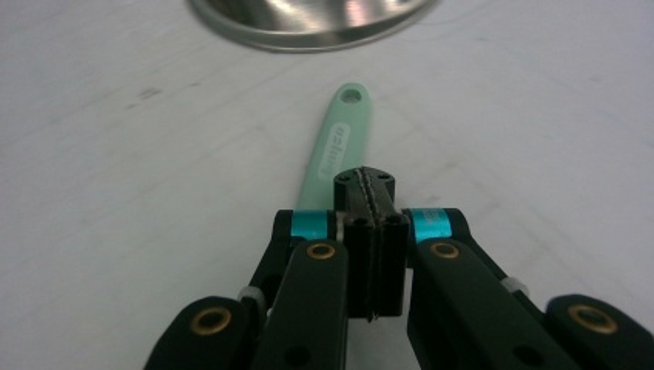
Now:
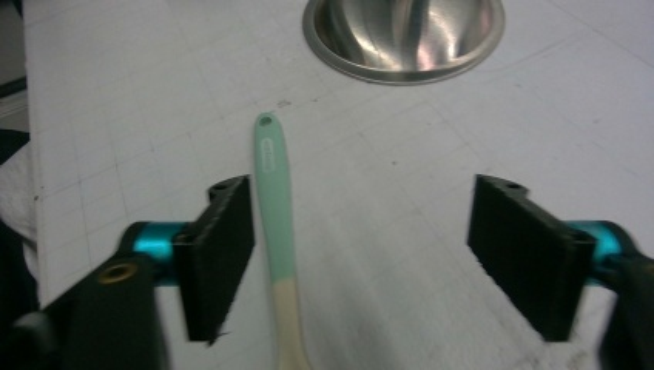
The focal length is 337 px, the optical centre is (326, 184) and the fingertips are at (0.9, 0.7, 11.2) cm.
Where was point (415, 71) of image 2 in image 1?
[341, 30]
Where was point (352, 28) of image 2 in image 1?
out of view
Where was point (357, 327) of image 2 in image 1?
out of view
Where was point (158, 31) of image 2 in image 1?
out of view
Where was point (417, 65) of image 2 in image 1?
[344, 21]
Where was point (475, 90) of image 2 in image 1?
[426, 49]
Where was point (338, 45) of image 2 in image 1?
[240, 7]
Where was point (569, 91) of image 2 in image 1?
[552, 41]
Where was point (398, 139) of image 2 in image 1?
[318, 129]
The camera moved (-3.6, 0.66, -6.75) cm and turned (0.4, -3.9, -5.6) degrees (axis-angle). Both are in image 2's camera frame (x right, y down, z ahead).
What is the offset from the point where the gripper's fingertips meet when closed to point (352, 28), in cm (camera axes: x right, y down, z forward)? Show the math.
Match in image 1: out of view, so can't triangulate
Depth by eye ≈ 24.1 cm
Right of the camera = (x − centre x) × depth / focal length = (352 − 326) × 24.1 / 337 = 1.9 cm
Down from the camera = (y − centre y) × depth / focal length = (28 − 184) × 24.1 / 337 = -11.2 cm
From the fingertips = (right, down, depth) − fingertips = (1.9, -11.2, 24.1) − (0.9, 0.7, 11.2) = (1.0, -11.9, 12.9) cm
Would the fingertips close on that exact spot? no
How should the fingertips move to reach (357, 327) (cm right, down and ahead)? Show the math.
Match in image 1: out of view, so can't triangulate
Depth by eye ≈ 15.0 cm
Right of the camera = (x − centre x) × depth / focal length = (357 − 326) × 15.0 / 337 = 1.4 cm
Down from the camera = (y − centre y) × depth / focal length = (327 − 184) × 15.0 / 337 = 6.4 cm
From the fingertips = (right, down, depth) − fingertips = (1.4, 6.4, 15.0) − (0.9, 0.7, 11.2) = (0.5, 5.7, 3.8) cm
Would the fingertips close on that exact spot? no
